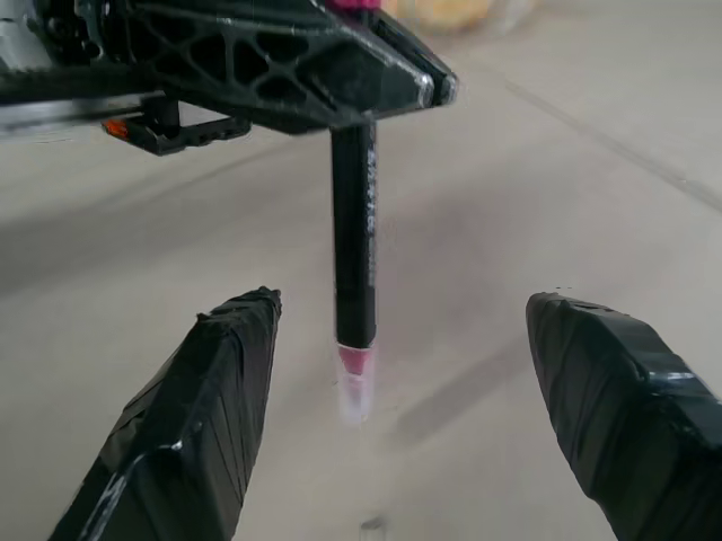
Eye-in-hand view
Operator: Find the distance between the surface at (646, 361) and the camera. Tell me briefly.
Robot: Looks like 6.5 cm.
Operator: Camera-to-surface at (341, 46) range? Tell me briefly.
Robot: Roughly 7.5 cm.
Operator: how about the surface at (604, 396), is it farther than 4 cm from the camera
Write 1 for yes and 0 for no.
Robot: 1
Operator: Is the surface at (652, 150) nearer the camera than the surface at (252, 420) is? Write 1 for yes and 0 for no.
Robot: 0
